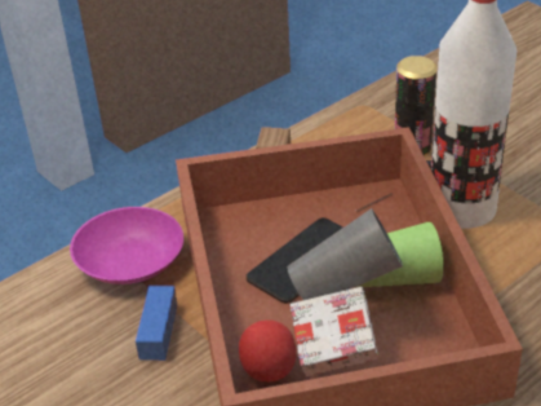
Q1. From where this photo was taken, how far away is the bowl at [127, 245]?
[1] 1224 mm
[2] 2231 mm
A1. 1

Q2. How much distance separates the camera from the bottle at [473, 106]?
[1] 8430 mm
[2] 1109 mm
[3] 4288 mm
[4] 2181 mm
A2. 2

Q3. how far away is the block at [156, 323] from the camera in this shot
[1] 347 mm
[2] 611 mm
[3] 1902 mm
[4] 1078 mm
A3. 4

